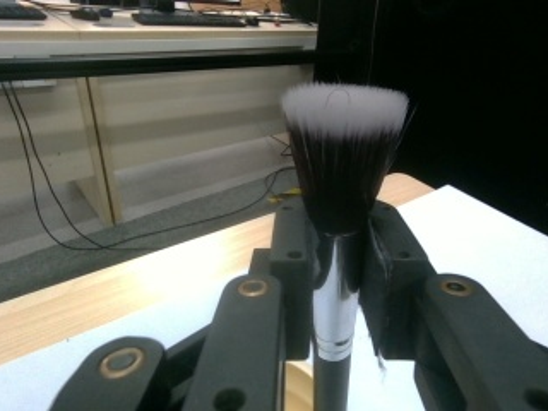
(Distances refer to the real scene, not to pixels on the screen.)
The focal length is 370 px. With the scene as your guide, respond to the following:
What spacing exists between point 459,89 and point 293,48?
569 mm

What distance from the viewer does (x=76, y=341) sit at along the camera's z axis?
1.080 ft

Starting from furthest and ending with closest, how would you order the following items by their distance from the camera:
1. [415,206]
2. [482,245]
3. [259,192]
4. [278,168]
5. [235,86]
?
[278,168] > [259,192] > [235,86] > [415,206] > [482,245]

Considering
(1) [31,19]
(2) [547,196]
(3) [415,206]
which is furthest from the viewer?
(1) [31,19]

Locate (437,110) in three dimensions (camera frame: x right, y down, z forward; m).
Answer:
(0.546, -0.318, 1.203)

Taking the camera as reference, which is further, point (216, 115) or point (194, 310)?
point (216, 115)

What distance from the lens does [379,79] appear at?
55.23 inches

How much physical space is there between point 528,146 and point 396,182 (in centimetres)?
57.0

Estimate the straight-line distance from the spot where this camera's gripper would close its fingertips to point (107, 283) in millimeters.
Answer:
377

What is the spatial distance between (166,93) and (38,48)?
441 mm

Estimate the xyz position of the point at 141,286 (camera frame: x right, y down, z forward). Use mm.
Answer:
(-146, 90, 419)

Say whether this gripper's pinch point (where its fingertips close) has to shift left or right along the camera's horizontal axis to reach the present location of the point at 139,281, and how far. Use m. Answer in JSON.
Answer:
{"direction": "left", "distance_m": 0.167}

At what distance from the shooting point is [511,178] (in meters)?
1.032

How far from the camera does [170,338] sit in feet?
1.116

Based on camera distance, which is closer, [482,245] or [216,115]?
[482,245]

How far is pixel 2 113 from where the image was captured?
3.739 ft

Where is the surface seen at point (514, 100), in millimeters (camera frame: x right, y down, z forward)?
(664, -291, 978)

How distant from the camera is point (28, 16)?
1.217m

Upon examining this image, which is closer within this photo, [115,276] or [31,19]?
[115,276]

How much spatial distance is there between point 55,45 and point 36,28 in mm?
80

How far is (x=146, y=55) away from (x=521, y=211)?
1.110m

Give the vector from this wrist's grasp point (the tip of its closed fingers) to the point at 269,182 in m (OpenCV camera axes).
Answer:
(-0.037, -0.133, 1.905)

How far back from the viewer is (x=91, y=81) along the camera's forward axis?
4.156 feet

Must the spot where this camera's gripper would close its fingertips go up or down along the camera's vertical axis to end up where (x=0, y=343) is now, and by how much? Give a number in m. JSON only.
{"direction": "down", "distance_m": 0.116}

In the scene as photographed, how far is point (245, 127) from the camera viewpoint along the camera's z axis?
175.3cm

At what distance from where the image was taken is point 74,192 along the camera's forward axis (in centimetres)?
150.7

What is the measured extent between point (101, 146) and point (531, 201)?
1.412 metres
